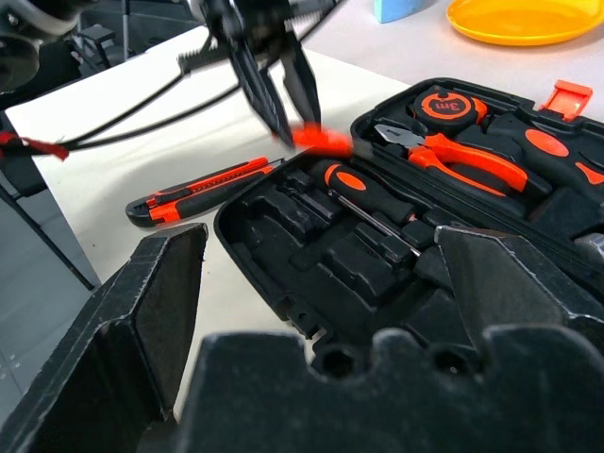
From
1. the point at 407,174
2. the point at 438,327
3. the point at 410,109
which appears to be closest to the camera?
the point at 438,327

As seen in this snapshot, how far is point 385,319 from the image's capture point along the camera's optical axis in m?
0.223

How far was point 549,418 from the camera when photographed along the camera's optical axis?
40 millimetres

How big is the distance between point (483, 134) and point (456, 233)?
0.831 ft

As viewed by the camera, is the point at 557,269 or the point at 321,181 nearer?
the point at 557,269

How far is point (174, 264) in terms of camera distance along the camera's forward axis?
0.076 meters

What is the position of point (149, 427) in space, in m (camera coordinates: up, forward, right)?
(-0.036, 0.066, -0.027)

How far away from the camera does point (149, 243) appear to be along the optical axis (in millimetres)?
76

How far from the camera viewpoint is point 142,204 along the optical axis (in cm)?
32.9

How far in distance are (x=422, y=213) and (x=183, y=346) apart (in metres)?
0.225

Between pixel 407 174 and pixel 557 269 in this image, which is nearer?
pixel 557 269

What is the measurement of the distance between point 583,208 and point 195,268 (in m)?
0.257

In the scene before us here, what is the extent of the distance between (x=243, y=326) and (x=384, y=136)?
0.196 meters

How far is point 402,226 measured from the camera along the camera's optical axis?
0.865ft

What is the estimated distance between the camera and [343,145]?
31.2 cm

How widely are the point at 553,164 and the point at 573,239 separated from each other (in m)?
0.062

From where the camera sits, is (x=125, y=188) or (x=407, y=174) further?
(x=125, y=188)

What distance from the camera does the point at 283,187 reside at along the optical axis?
31.1cm

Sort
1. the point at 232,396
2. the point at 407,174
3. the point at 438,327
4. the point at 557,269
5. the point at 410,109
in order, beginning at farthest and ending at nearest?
the point at 410,109
the point at 407,174
the point at 438,327
the point at 557,269
the point at 232,396

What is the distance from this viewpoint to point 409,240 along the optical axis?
0.249m

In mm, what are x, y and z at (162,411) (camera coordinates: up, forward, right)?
(-34, 67, -24)

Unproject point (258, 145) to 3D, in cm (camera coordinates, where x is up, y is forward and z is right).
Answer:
(8.1, 38.5, -4.1)

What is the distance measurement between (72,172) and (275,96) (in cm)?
27.2
